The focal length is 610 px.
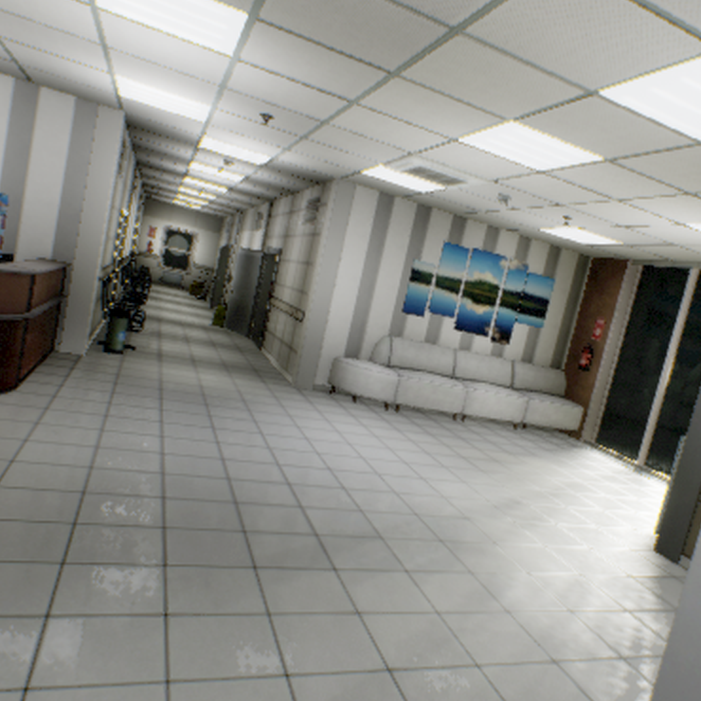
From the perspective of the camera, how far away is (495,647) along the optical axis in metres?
3.22

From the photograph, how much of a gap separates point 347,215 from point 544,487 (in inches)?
203

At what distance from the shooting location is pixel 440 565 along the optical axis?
13.6ft

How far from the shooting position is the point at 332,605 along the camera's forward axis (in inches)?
133

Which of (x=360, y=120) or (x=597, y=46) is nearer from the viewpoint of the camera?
(x=597, y=46)

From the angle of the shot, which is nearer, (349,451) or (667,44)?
(667,44)

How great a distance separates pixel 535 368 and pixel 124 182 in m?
7.99

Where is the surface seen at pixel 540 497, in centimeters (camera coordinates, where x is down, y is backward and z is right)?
(160, -632, 209)

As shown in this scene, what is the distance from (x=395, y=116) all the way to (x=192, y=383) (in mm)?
4665

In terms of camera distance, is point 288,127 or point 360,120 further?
point 288,127

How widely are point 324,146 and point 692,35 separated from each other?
5091mm

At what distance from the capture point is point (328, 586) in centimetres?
359

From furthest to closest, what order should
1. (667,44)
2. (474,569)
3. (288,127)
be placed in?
(288,127)
(474,569)
(667,44)

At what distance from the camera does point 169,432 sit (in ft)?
19.8

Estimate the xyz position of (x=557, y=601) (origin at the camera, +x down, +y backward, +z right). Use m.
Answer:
(1.71, -3.90, 1.42)

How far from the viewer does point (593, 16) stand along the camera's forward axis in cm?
290

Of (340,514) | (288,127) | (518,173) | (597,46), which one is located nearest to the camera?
(597,46)

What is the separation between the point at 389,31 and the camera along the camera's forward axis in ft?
12.3

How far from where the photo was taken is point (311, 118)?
631cm

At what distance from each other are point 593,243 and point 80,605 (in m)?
8.70

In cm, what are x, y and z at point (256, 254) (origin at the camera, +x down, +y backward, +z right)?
(-222, -1474, -209)

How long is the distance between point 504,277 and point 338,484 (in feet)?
20.7

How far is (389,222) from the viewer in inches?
386
